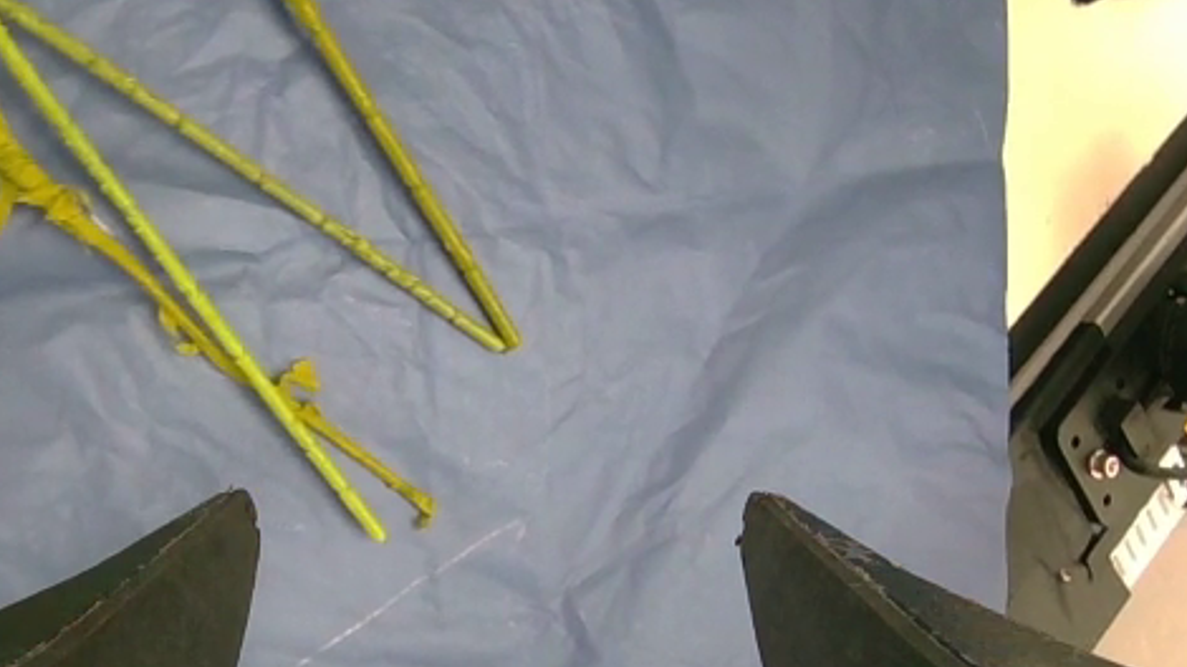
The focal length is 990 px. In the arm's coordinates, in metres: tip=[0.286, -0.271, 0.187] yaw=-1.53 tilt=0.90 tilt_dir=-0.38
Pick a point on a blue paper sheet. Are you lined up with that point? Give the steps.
Blue paper sheet: pixel (673, 26)
Going straight down, the gripper lands at: (249, 415)
Offset right in the picture: about 0.149 m
Offset up in the picture: about 0.131 m
Picture right, in the arm's axes = (cos(yaw), sin(yaw)) = (cos(-1.53), sin(-1.53)) = (0.041, -0.999)
Picture up, in the arm's axes = (-sin(yaw), cos(yaw)) = (0.999, 0.041)
Move = offset right * picture right + offset up * picture up = 0.149 * (0.041, -0.999) + 0.131 * (0.999, 0.041) = (0.137, -0.143) m
Goal = tip + move = (0.286, -0.271) + (0.137, -0.143) = (0.423, -0.414) m
Length of the move = sqrt(0.137^2 + (-0.143)^2) = 0.198 m
Lined up (within 0.02 m)? 0.198 >= 0.02, so no
